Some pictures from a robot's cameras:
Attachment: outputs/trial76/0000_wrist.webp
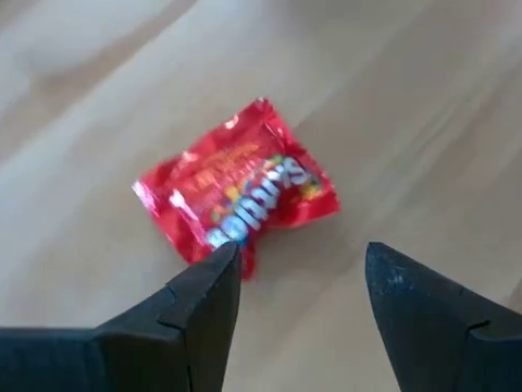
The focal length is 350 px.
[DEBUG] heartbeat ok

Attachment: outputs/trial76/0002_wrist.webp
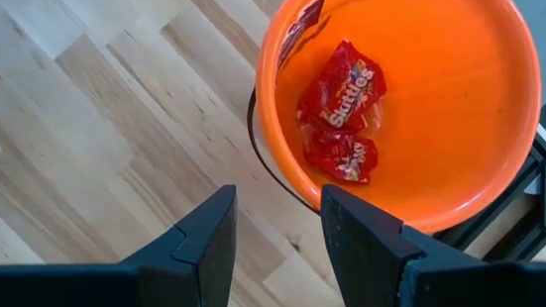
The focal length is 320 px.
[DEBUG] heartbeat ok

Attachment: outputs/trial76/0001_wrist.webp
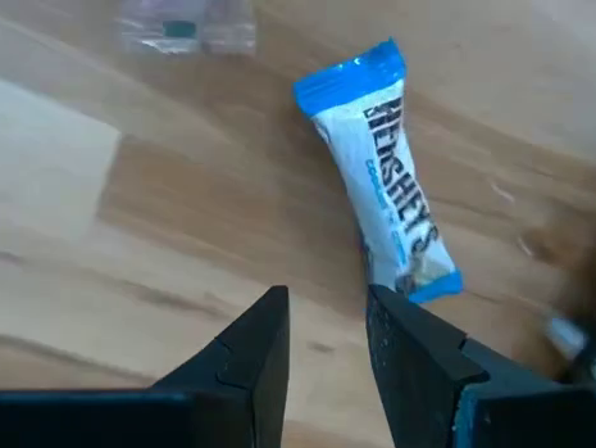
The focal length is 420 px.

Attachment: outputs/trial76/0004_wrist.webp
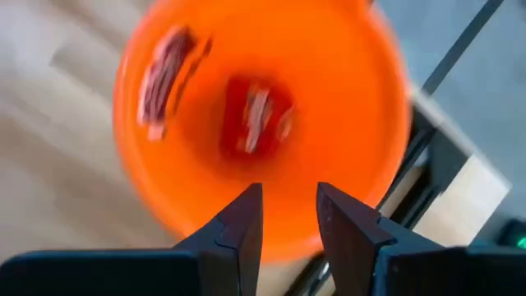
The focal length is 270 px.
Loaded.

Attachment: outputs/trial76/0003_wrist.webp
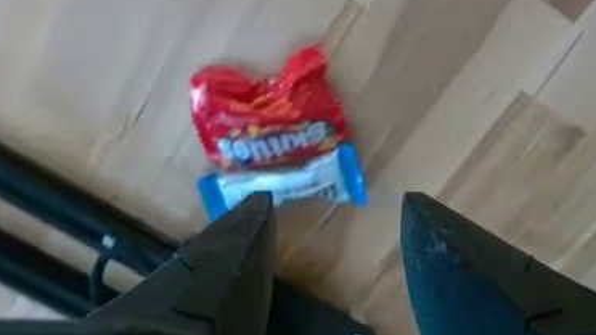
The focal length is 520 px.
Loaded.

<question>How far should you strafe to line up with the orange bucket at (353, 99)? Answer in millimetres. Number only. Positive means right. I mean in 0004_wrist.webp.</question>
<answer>51</answer>
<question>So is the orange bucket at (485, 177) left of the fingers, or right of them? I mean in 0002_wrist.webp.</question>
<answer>right</answer>
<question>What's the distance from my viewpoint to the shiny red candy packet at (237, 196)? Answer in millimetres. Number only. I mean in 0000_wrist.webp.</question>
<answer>158</answer>
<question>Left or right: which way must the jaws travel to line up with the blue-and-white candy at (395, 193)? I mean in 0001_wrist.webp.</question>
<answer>right</answer>
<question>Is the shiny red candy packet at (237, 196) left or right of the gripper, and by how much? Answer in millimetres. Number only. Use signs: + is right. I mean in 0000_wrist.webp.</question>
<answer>-27</answer>
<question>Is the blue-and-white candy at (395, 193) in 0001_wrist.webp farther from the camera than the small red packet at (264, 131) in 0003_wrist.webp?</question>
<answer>Nope.</answer>
